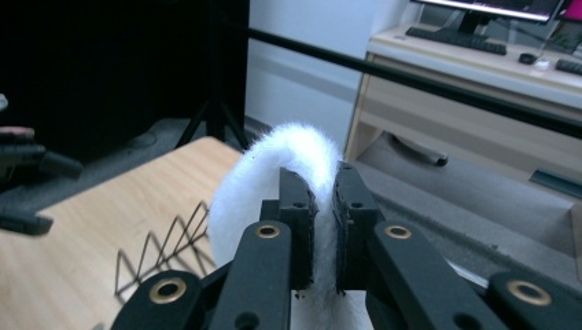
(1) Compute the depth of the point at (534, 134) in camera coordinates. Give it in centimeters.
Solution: About 112.7 centimeters
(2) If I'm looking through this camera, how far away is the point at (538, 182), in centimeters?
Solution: About 119.1 centimeters
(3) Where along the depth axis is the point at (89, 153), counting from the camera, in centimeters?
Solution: About 149.9 centimeters
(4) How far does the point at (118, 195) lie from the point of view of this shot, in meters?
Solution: About 0.584 meters
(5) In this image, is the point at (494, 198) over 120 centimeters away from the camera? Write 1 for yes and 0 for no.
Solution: 1
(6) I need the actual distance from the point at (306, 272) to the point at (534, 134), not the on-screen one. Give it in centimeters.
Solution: About 140.2 centimeters
